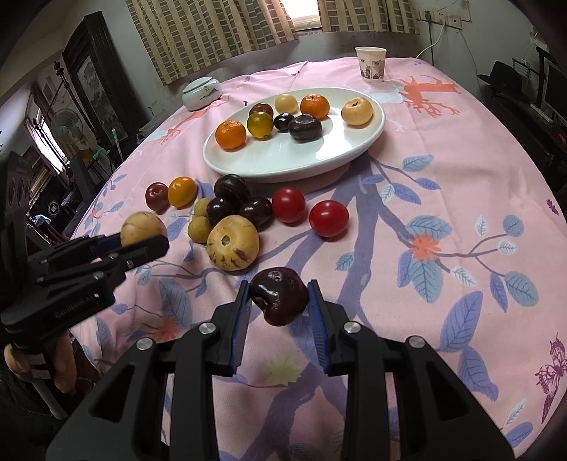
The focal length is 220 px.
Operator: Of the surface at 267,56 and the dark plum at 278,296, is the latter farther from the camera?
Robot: no
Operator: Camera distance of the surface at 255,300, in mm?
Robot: ~110 mm
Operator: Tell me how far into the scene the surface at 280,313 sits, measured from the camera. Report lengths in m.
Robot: ~0.103 m
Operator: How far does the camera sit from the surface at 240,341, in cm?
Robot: ~8.0 cm
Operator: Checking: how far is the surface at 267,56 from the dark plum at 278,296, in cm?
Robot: ~131.7 cm
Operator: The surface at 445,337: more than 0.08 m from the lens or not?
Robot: yes
